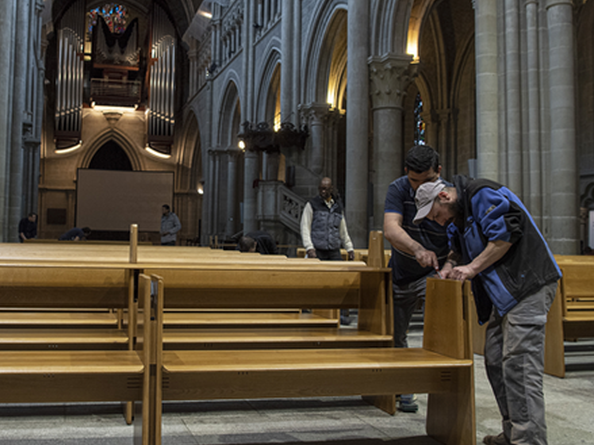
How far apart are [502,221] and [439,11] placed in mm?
19537

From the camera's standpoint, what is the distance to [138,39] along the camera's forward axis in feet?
112

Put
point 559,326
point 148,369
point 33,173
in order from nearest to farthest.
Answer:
point 148,369 → point 559,326 → point 33,173

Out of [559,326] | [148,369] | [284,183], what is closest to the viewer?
[148,369]

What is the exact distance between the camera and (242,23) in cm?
2236

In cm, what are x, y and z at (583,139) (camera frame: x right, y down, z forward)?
(698, -205, 1667)

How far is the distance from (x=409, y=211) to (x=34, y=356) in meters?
2.09

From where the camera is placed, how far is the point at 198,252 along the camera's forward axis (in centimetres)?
526

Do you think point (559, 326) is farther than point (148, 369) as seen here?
Yes

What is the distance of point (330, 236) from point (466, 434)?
149 inches

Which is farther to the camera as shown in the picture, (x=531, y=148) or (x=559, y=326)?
(x=531, y=148)

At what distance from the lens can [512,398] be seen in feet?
9.51

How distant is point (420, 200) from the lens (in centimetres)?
308

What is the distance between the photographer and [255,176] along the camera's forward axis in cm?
2044

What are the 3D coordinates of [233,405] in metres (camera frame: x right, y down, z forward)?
(-0.36, 1.02, 3.61)

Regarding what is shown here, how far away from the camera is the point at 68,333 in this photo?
11.1 feet

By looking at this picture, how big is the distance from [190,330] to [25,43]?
13.1 meters

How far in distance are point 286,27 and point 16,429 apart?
1597 centimetres

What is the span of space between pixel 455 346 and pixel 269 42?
17.9 m

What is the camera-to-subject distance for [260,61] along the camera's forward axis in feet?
67.5

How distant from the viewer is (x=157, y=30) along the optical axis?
107ft

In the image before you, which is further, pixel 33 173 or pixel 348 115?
pixel 33 173

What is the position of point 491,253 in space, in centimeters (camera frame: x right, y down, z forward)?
(81, 13, 283)
